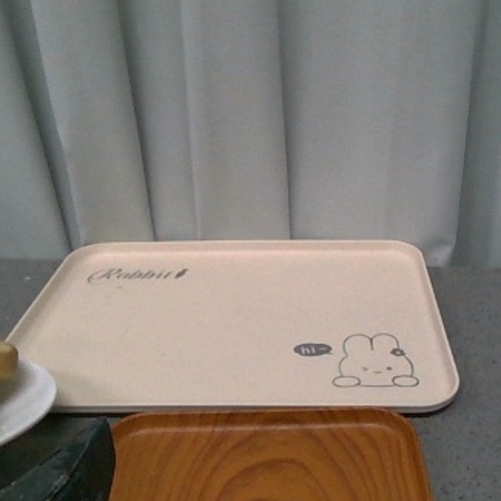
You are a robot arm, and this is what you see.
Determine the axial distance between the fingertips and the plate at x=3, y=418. ~24.0 centimeters.
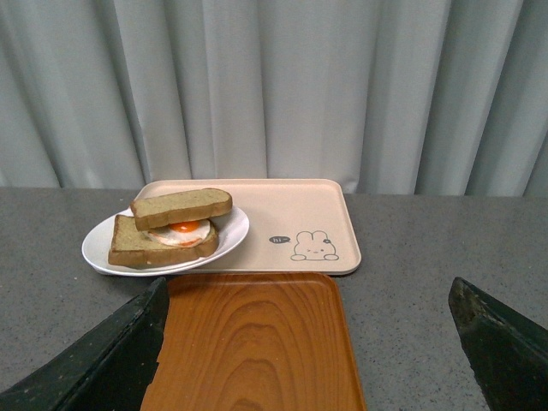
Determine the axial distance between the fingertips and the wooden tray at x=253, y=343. ~16.8 centimeters.
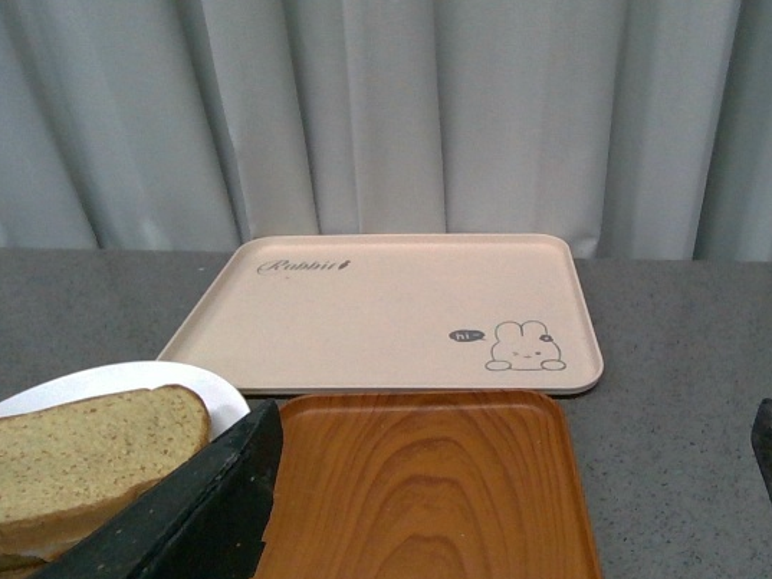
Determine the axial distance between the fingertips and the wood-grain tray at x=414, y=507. ~17.0 centimeters.
